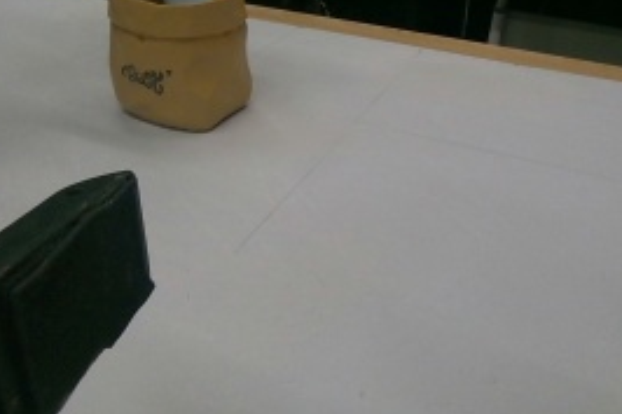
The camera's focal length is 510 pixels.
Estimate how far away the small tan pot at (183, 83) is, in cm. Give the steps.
Real size ≈ 7.7 cm
Opposite edges: (110, 55), (243, 50)
Apparent size = √((243 − 110)² + (55 − 50)²) = 133 px
Depth = focal length × real size ÷ apparent size = 510 × 7.7 ÷ 133 = 29.5 cm
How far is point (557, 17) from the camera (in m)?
1.584
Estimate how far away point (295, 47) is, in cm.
43.5
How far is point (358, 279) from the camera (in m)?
0.210
